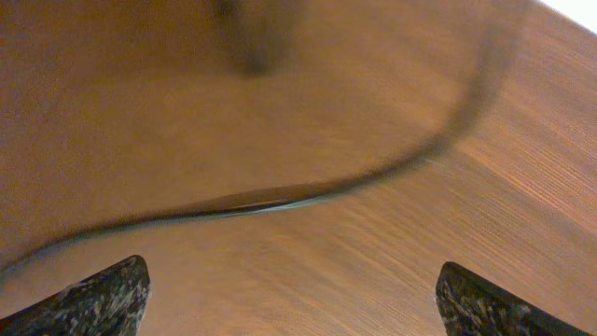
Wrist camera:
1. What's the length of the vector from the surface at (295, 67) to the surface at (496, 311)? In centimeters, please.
~21.2 centimeters
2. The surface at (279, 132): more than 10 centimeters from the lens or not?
Yes
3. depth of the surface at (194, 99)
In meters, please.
~0.234 meters
